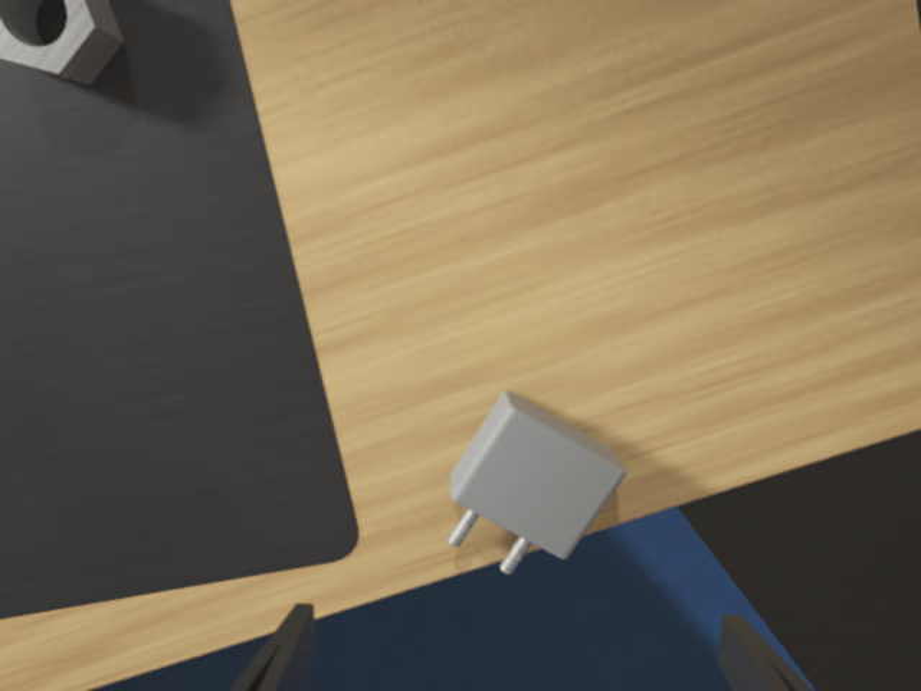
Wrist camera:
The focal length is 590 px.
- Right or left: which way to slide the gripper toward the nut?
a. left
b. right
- a
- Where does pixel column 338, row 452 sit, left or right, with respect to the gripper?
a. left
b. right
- a
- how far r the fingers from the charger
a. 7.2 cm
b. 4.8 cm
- b
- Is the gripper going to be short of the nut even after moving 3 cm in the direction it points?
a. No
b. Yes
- b
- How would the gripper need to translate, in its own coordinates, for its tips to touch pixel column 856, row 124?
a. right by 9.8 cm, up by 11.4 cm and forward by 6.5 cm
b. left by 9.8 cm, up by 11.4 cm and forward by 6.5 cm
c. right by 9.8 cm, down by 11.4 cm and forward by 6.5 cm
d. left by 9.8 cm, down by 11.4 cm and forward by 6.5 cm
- a
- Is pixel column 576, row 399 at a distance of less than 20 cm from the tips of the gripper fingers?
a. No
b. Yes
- b
